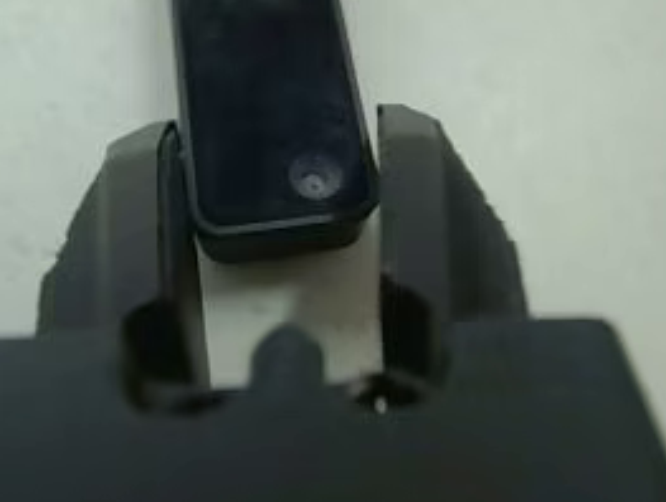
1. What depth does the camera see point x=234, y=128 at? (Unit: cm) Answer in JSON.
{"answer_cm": 10.4}
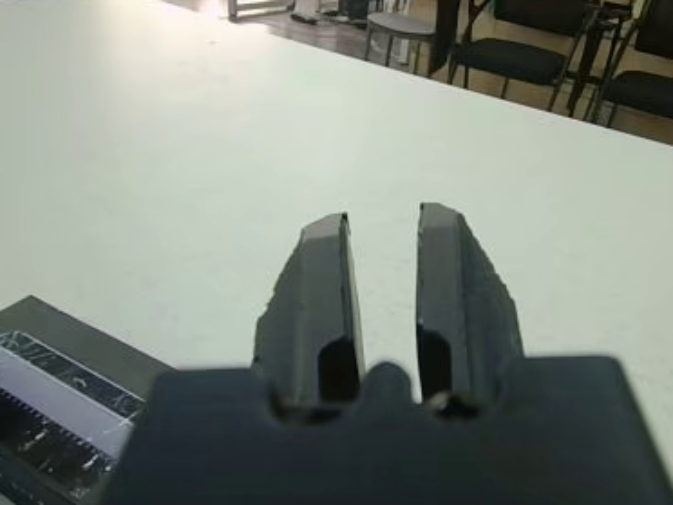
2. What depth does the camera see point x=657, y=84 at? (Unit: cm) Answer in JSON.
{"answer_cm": 199.8}
